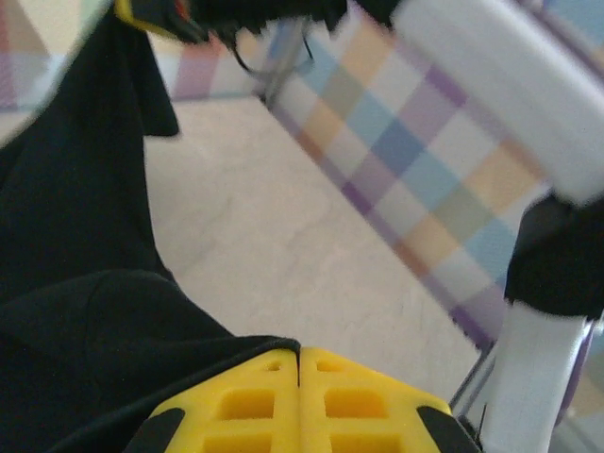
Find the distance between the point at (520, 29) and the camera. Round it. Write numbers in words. twenty-three centimetres
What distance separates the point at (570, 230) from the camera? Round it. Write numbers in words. twenty-three centimetres
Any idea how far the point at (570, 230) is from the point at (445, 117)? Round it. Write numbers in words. forty-seven centimetres
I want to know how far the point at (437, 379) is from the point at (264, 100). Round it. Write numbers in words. seventy centimetres
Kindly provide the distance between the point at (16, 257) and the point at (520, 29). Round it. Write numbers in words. forty-five centimetres
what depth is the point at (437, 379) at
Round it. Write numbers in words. fifty-seven centimetres
